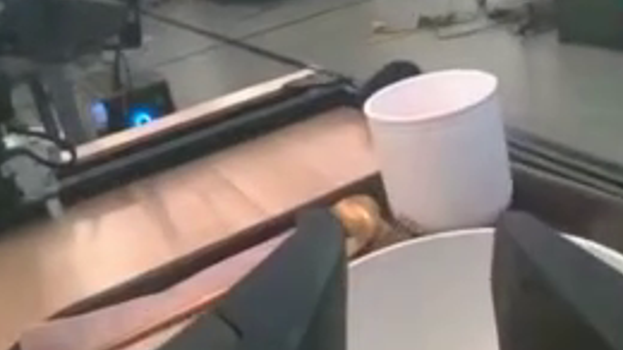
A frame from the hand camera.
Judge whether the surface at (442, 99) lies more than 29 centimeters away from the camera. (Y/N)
Y

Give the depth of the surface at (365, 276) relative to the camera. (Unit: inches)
Estimated at 13.4 inches.

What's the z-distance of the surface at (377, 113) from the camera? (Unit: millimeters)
Maybe 515 millimeters.

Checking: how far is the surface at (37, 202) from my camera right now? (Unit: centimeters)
About 72.7 centimeters.

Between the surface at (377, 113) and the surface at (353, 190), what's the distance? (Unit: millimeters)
87 millimeters or so.

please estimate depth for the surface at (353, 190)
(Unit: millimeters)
It's roughly 583 millimeters from the lens.

